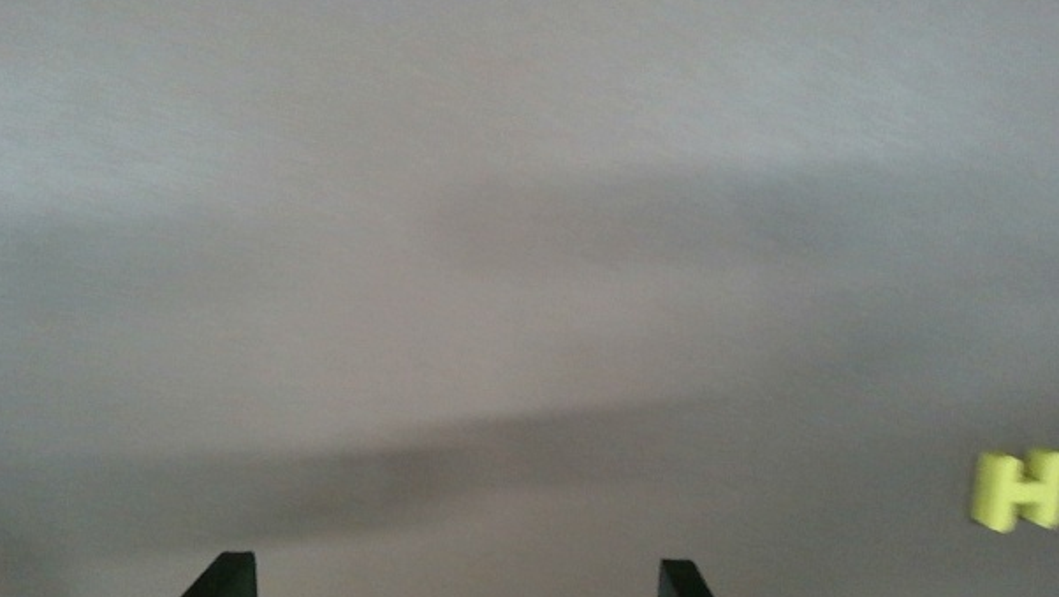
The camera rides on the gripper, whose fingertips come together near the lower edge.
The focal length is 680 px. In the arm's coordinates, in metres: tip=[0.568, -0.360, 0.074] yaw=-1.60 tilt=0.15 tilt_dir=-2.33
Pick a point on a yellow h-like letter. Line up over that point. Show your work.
Yellow h-like letter: at (1014, 488)
Going straight down, the gripper lands at: (446, 466)
Gap right in the picture ≈ 0.220 m
Gap up in the picture ≈ -0.021 m
Picture right, in the arm's axes = (cos(yaw), sin(yaw)) = (cos(-1.60), sin(-1.60)) = (-0.029, -1.000)
Picture up, in the arm's axes = (-sin(yaw), cos(yaw)) = (1.000, -0.029)
Move = gap right * picture right + gap up * picture up = 0.220 * (-0.029, -1.000) + (-0.021) * (1.000, -0.029) = (-0.027, -0.219) m
Target = tip + move = (0.568, -0.360) + (-0.027, -0.219) = (0.541, -0.579) m
Distance to move = sqrt((-0.027)^2 + (-0.219)^2) = 0.221 m
Already lined up (within 0.02 m)? 0.221 >= 0.02, so no
